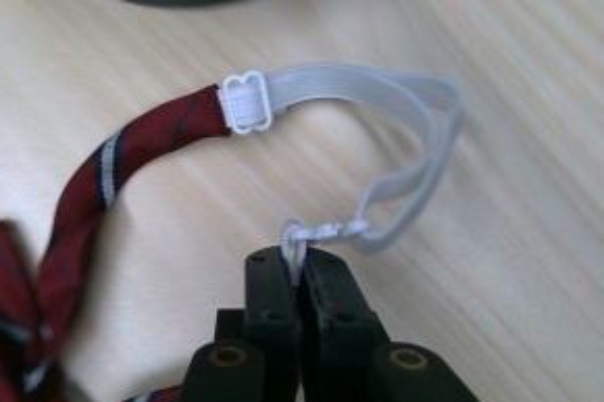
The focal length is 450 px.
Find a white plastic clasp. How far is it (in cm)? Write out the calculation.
Position in the image: (244, 96)
Opposite edges: (239, 76), (251, 130)
Apparent span = sqrt((251 - 239)**2 + (130 - 76)**2) = 55 px
Physical span ~ 1.6 cm
Distance from the camera = focal length * physical span / apparent span = 450 * 1.6 / 55 = 13.1 cm
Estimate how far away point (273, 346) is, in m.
0.075
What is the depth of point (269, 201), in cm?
13.9
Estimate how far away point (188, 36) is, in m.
0.140
